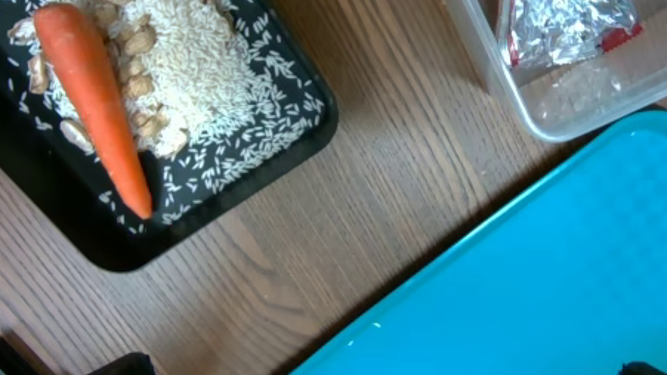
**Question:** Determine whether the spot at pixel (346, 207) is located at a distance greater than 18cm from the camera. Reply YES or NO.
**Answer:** YES.

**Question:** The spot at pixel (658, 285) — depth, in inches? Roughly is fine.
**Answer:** ~14in.

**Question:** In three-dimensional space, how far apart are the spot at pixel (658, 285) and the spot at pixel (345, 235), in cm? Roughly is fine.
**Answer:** ~25cm.

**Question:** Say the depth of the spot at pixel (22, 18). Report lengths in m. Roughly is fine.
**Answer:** ~0.31m.

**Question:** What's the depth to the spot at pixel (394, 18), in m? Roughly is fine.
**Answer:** ~0.31m.

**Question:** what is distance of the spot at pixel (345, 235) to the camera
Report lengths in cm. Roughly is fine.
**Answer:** ~35cm.

